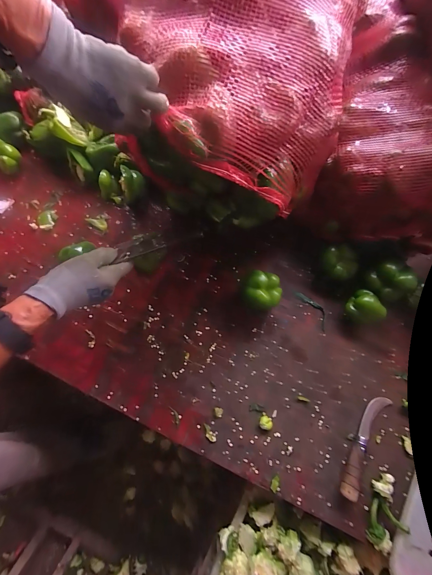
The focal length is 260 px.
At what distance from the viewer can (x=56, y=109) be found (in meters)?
0.553

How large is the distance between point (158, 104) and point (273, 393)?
46.3cm

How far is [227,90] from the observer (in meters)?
0.320

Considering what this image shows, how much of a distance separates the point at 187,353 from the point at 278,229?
318 mm

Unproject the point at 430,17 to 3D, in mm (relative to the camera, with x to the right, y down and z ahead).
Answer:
(341, -429, 417)

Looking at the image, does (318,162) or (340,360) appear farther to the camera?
(340,360)

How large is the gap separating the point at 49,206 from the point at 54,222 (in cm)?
4.6

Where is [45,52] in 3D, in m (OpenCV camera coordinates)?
(-0.151, -0.208, 0.232)

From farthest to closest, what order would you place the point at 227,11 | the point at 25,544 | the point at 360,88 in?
the point at 25,544
the point at 360,88
the point at 227,11

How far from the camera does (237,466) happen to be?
1.404 feet

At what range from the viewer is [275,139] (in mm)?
350

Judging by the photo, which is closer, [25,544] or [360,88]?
[360,88]

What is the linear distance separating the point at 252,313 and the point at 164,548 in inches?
22.07

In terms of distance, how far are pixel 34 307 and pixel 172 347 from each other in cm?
24.2

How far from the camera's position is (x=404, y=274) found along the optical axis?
0.453 metres

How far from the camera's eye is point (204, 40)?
32.4 cm

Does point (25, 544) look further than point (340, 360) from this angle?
Yes

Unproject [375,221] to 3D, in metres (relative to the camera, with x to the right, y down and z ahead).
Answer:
(0.280, -0.116, 0.461)

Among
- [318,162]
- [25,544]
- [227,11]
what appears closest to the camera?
[227,11]

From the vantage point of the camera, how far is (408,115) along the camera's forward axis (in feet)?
1.398

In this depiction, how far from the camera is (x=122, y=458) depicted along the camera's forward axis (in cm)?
66.6

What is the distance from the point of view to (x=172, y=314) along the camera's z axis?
51.5cm

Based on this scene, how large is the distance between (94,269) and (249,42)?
34.9 cm
